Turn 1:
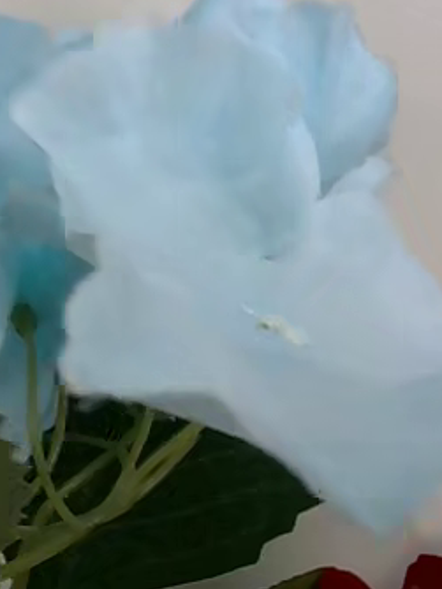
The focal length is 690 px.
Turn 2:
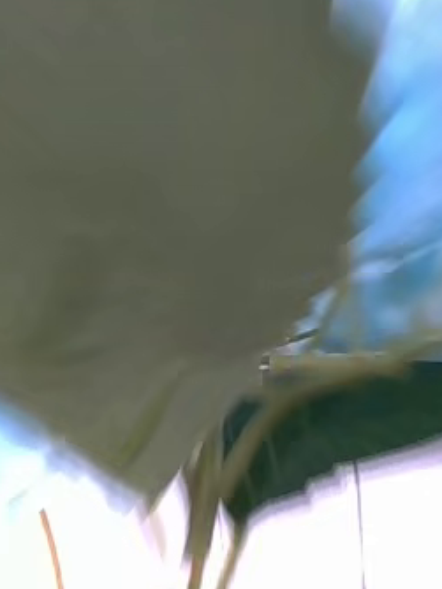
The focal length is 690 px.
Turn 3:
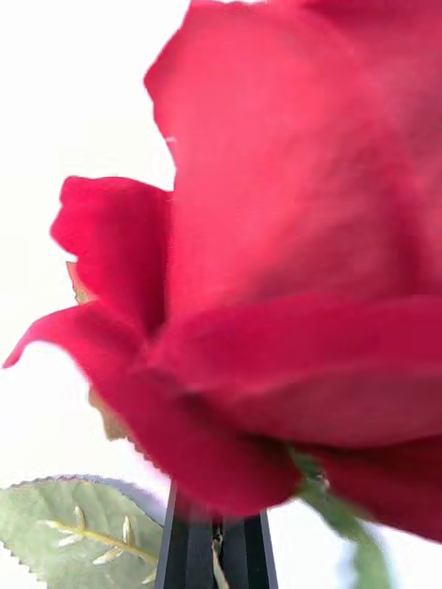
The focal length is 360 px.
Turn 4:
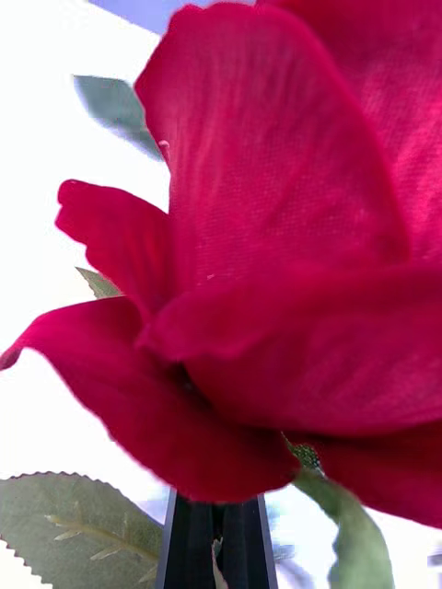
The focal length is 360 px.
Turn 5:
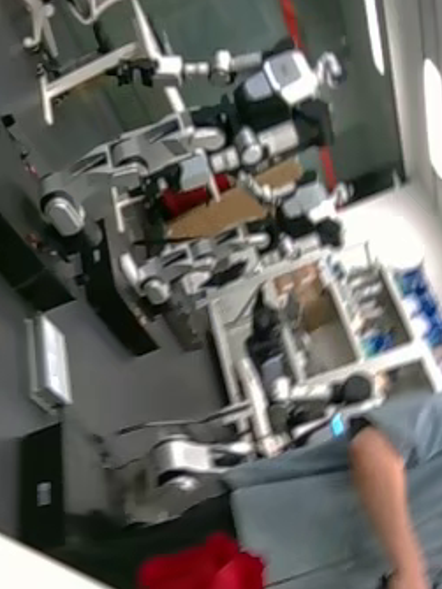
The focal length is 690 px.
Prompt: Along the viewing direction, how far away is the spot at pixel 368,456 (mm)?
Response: About 1505 millimetres.

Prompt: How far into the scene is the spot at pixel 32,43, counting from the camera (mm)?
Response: About 4636 millimetres.

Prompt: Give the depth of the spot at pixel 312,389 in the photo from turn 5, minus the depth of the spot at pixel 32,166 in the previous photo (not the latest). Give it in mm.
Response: 2226 millimetres.

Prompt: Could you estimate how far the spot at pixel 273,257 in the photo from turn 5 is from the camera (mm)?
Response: About 4095 millimetres.

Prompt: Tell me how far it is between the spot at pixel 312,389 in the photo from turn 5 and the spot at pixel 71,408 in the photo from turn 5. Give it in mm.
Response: About 1131 millimetres.

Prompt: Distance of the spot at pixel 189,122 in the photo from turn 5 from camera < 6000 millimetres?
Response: Yes.

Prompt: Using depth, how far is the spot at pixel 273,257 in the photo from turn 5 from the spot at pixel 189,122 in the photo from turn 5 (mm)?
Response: About 1435 millimetres.

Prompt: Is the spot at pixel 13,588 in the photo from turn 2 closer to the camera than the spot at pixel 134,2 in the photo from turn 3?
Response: No.

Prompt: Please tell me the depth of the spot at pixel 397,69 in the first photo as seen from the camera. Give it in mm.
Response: About 214 millimetres.

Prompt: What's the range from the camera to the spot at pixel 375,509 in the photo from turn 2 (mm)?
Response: About 259 millimetres.

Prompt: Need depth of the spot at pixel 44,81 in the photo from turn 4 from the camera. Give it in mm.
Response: About 270 millimetres.

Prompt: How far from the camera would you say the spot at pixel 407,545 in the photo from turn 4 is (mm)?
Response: About 473 millimetres.

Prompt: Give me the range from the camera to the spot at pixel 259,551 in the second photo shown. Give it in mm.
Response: About 260 millimetres.

